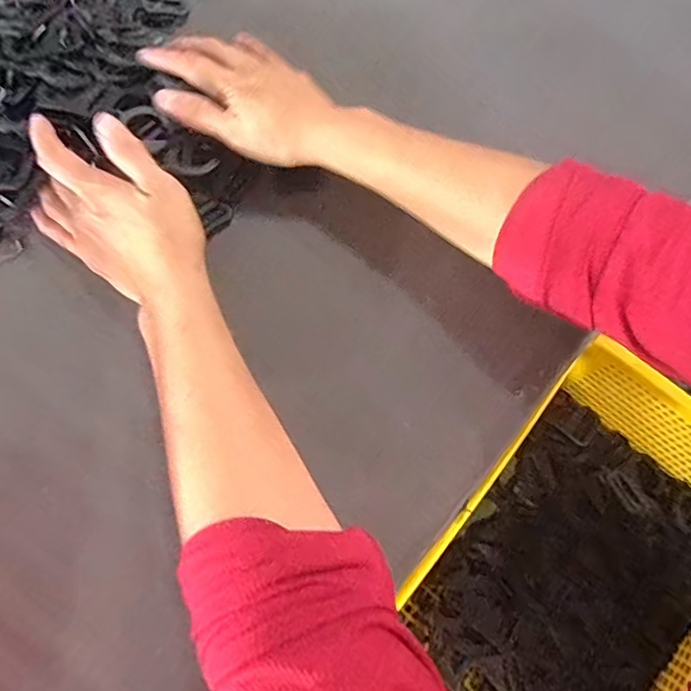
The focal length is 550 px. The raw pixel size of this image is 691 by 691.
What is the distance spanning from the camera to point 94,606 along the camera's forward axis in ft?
1.217

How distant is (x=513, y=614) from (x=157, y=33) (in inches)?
20.40

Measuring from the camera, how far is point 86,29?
0.401 m

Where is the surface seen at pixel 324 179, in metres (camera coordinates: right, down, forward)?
(-0.013, -0.118, 0.379)

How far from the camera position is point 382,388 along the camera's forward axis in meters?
0.370

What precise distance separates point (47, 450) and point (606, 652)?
418 millimetres

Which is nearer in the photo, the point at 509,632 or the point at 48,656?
the point at 48,656

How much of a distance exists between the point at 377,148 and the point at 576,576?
0.358 metres

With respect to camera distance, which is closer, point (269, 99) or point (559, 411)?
point (269, 99)

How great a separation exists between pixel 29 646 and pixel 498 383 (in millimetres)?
316

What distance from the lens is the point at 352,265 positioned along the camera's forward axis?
0.382 metres

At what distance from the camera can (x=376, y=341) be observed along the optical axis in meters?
0.376

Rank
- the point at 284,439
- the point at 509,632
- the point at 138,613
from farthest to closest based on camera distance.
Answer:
the point at 509,632 > the point at 138,613 > the point at 284,439

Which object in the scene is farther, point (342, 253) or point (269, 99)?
point (342, 253)

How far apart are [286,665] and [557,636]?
28.5 cm

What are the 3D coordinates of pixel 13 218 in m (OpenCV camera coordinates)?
(-0.224, -0.090, 0.398)

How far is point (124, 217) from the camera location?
34.0 centimetres

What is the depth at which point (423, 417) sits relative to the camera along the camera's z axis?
366mm

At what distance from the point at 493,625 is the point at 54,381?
357mm

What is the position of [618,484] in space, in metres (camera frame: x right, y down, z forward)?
(0.226, 0.112, 0.451)

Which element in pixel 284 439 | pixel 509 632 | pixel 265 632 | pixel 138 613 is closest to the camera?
pixel 265 632

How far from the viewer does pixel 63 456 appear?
38.3cm

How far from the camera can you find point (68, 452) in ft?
1.257
